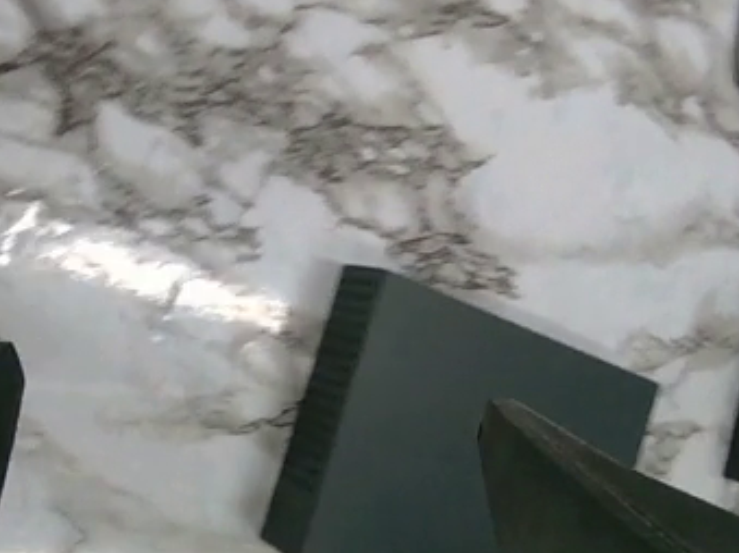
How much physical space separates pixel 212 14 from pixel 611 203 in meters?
0.20

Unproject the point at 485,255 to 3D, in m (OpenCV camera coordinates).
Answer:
(0.044, -0.008, 0.341)

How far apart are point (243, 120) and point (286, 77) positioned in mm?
22

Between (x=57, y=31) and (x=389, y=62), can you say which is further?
(x=389, y=62)

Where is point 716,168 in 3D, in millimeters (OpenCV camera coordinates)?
(164, -51, 429)

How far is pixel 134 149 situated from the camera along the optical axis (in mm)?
251

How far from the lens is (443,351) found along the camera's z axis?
0.30 metres

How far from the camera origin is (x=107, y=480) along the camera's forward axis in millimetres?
252

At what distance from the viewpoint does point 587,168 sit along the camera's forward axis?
374 millimetres

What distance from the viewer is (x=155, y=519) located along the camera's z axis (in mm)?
263

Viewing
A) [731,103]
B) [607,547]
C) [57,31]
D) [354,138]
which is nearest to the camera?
[607,547]

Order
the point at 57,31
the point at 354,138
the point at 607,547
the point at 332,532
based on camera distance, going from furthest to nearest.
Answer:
the point at 354,138, the point at 332,532, the point at 57,31, the point at 607,547

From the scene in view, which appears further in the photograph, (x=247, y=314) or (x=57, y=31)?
(x=247, y=314)

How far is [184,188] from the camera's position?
261 millimetres

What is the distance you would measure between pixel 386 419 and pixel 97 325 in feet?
0.33

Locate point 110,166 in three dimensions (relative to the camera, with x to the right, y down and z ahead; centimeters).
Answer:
(-7.6, -3.2, 24.7)

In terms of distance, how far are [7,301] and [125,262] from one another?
37 mm

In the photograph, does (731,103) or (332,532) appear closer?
(332,532)

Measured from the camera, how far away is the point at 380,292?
27.8 cm

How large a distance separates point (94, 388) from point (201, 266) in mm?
51

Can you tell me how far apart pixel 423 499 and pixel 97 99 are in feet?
0.56

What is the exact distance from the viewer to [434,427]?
29.7 cm

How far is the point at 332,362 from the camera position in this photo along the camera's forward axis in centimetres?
28.5
